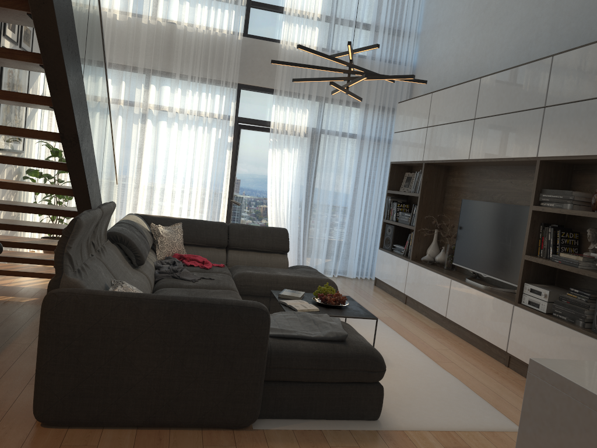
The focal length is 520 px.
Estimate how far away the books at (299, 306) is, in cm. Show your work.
Opposite edges: (279, 301), (319, 310)
Real size ≈ 31.0 cm
Apparent size = √((319 - 279)² + (310 - 301)²) = 41 px
Distance = focal length · real size / apparent size = 520 · 31.0 / 41 = 393.2 cm
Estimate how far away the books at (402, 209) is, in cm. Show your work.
Opposite edges: (397, 201), (397, 221)
Real size ≈ 26.3 cm
Apparent size = 221 - 201 = 20 px
Distance = focal length · real size / apparent size = 520 · 26.3 / 20 = 683.8 cm
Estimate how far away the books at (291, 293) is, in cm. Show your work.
Opposite edges: (279, 293), (303, 296)
Real size ≈ 19.7 cm
Apparent size = √((303 - 279)² + (296 - 293)²) = 24 px
Distance = focal length · real size / apparent size = 520 · 19.7 / 24 = 426.8 cm
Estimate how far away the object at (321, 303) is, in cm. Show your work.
Opposite edges: (313, 300), (349, 303)
Real size ≈ 28.7 cm
Apparent size = √((349 - 313)² + (303 - 300)²) = 36 px
Distance = focal length · real size / apparent size = 520 · 28.7 / 36 = 414.6 cm
